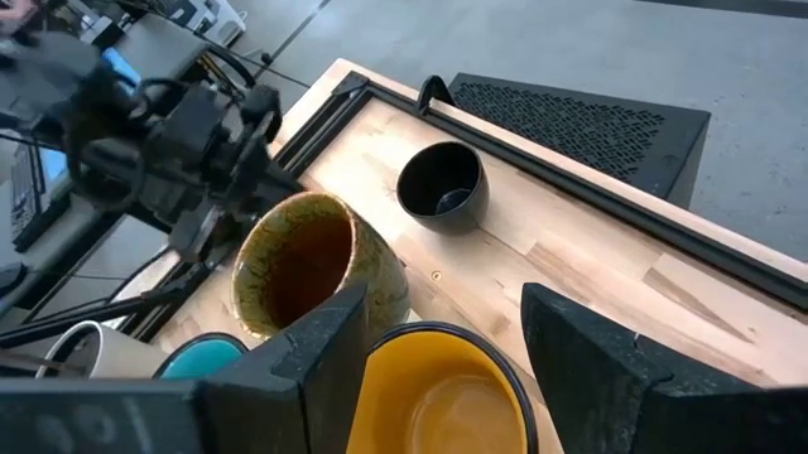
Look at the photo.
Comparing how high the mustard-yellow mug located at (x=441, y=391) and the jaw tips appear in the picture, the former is lower.
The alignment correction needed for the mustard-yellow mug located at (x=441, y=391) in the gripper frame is 1.2 cm right and 13.8 cm down.
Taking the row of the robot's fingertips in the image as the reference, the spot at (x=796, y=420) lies below it.
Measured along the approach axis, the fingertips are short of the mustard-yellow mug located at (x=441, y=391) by 11.7 cm.
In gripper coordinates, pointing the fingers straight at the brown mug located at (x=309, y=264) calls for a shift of 8.5 cm left and 7.8 cm down.
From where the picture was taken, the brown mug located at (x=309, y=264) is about 30.9 cm away.
